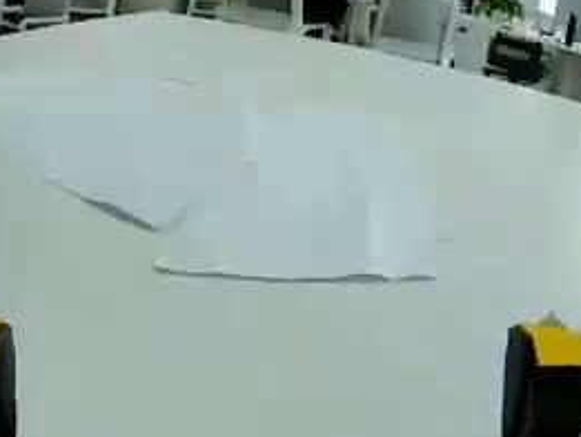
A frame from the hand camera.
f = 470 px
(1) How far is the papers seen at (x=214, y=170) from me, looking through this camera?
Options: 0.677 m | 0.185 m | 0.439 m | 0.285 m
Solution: 0.439 m
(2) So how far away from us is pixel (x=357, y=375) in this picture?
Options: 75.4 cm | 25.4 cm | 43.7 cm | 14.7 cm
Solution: 25.4 cm
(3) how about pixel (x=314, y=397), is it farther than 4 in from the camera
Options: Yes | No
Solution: Yes
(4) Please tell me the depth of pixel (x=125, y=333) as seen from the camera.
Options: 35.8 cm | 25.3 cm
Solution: 25.3 cm
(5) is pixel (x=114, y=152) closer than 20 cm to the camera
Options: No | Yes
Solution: No
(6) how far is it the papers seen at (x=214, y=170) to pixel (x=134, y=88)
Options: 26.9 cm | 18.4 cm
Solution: 26.9 cm
